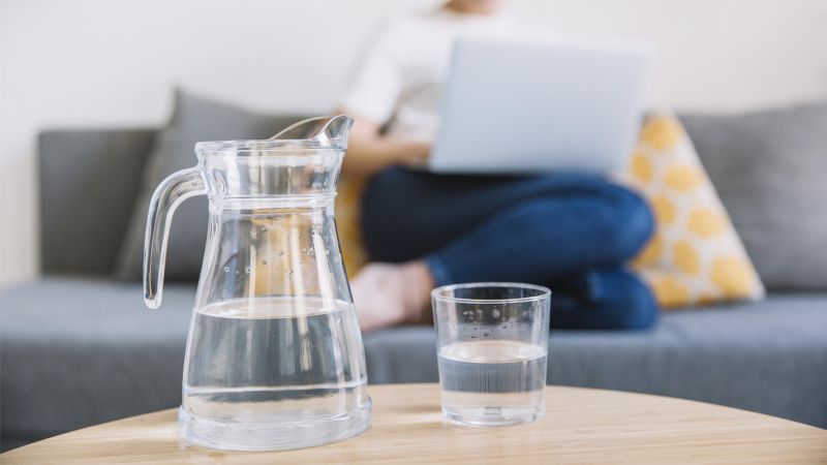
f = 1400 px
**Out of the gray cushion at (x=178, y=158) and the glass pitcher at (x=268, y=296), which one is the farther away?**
Of the gray cushion at (x=178, y=158) and the glass pitcher at (x=268, y=296), the one with the larger depth is the gray cushion.

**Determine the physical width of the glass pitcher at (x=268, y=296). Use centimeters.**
The breadth of the glass pitcher at (x=268, y=296) is about 15.4 centimeters.

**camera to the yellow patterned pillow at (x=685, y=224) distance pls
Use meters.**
The distance between the lens and the yellow patterned pillow at (x=685, y=224) is 1.943 meters.

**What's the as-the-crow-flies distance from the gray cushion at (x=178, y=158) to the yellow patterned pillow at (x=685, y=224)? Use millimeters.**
A string stretched from the gray cushion at (x=178, y=158) to the yellow patterned pillow at (x=685, y=224) would measure 762 millimeters.

